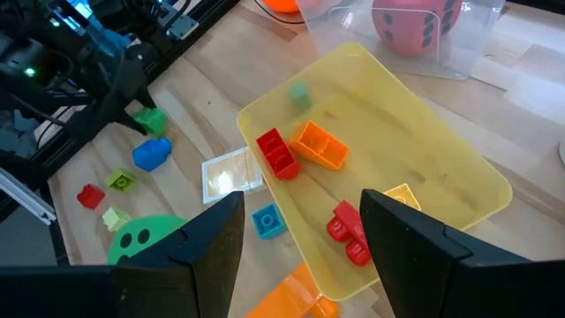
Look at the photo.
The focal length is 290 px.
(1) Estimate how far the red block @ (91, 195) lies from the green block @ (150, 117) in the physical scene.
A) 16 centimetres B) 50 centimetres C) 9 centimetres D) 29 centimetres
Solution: A)
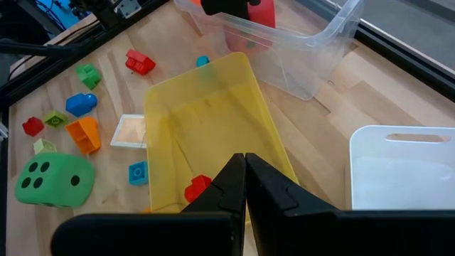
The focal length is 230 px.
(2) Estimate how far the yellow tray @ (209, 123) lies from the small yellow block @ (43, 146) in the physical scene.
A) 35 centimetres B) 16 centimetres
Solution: A)
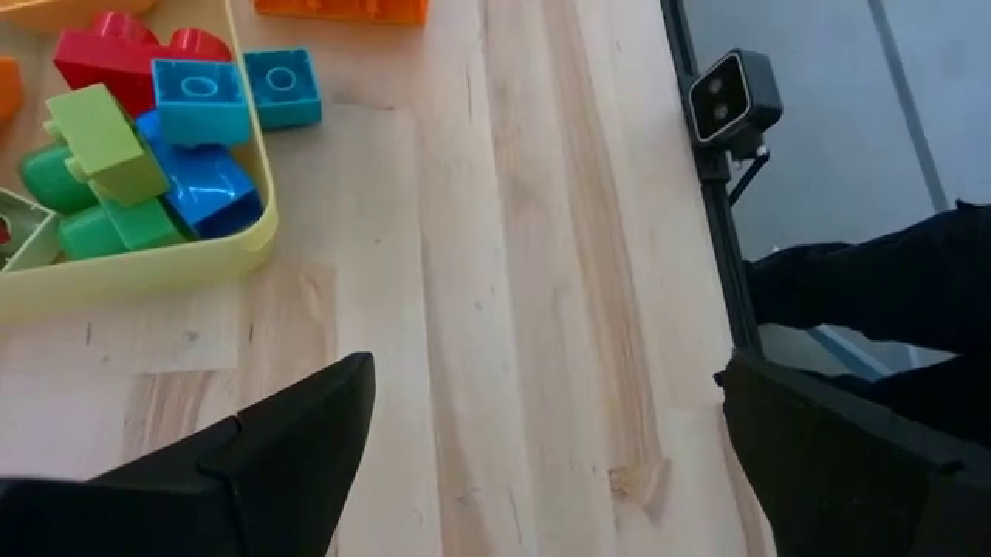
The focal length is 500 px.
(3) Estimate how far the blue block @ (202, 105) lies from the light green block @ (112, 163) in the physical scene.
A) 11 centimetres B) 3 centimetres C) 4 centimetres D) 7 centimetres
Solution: C)
